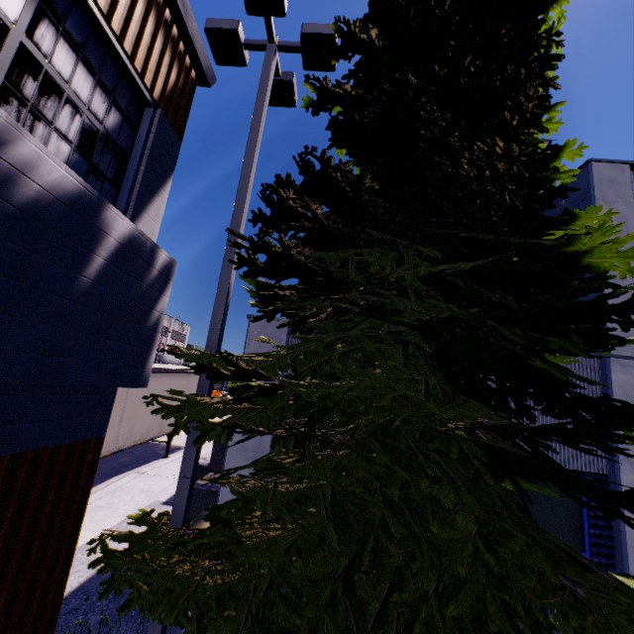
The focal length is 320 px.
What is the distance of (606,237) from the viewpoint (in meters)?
2.54

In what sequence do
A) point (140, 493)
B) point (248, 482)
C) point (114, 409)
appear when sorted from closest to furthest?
point (248, 482) < point (140, 493) < point (114, 409)

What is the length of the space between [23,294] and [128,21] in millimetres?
2709

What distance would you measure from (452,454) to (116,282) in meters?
3.29

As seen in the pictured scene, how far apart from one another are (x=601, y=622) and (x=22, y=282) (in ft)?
13.4

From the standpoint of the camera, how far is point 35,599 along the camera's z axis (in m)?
2.58

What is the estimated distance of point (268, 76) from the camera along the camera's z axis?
578 cm

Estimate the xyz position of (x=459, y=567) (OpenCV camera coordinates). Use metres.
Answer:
(0.86, 1.52, 1.93)

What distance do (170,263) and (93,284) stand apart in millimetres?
1176

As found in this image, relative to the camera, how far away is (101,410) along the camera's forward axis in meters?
3.10

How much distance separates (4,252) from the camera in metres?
1.87

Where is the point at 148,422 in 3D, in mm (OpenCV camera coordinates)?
(-6523, 4074, 12242)

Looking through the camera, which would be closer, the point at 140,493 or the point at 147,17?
the point at 147,17

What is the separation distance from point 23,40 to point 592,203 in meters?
10.5

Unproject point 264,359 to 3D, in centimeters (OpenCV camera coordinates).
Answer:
(-65, 52, 390)

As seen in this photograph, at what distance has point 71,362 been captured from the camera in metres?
2.44

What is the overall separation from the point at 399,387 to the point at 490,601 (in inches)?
58.2

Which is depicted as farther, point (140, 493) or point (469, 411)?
point (140, 493)

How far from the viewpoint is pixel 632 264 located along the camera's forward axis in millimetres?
7395

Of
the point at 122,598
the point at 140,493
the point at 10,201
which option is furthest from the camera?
the point at 140,493

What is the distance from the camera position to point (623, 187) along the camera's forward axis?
786 cm

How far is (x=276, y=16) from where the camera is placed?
547 cm

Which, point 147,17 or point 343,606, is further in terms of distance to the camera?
point 147,17
